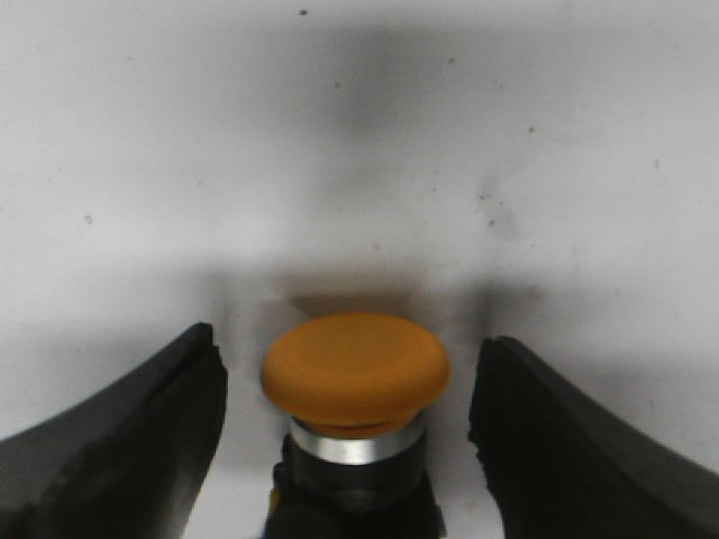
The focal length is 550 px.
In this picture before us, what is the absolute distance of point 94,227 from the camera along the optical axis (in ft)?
0.395

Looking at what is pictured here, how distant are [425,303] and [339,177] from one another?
0.035 metres

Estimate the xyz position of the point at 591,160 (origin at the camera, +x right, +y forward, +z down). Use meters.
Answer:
(0.051, 0.122, -0.019)

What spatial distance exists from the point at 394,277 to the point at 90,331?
7.0cm

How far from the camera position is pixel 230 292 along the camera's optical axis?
0.125 metres

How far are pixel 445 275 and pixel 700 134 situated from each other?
6.4 centimetres

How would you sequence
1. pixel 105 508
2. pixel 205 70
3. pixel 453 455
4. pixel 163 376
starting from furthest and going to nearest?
pixel 453 455, pixel 205 70, pixel 163 376, pixel 105 508

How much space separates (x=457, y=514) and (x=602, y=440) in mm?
73

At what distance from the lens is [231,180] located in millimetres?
120

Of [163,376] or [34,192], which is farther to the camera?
[34,192]

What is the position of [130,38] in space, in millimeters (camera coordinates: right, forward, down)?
(-47, 113, -42)

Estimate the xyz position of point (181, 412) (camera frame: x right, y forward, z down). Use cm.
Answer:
(-3.1, 9.6, 2.9)

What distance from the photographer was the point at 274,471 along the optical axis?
0.413 ft

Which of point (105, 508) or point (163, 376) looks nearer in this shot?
point (105, 508)

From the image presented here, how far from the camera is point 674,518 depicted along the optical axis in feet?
0.205

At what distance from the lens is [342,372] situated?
0.100 meters

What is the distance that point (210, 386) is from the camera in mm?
111

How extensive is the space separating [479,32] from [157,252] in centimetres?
8.4

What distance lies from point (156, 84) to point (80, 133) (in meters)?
0.019

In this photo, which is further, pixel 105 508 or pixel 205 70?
pixel 205 70

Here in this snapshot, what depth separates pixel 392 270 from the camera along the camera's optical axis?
12.5 centimetres

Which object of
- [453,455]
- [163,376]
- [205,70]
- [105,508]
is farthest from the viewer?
[453,455]

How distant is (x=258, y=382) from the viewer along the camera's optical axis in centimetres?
13.0
